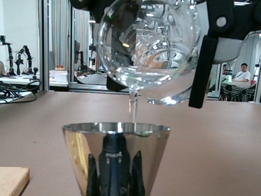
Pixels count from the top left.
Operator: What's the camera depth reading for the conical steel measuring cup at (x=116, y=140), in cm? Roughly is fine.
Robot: around 10 centimetres
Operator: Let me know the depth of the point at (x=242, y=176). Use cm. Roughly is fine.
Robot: around 38 centimetres
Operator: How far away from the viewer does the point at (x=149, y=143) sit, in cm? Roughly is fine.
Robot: around 11 centimetres
